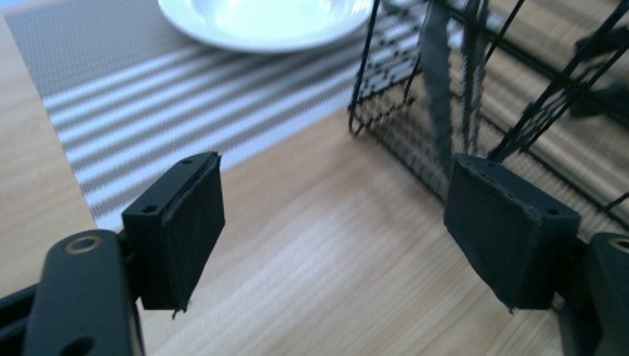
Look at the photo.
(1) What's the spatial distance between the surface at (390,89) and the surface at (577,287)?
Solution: 242 mm.
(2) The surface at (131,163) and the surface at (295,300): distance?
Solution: 154 mm.
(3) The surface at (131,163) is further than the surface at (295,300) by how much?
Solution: 46 mm.
